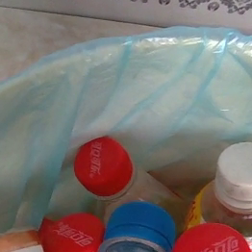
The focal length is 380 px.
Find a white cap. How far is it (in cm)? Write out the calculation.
Pixel: (246, 172)
Edges: (241, 209), (251, 142)
Span in the image = √((251 − 241)² + (209 − 142)²) = 68 px
Physical span ≈ 3.5 cm
Depth = focal length × physical span / span in the image = 380 × 3.5 / 68 = 19.6 cm
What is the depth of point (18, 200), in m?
0.201
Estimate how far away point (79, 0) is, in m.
0.457
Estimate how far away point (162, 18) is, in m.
0.480
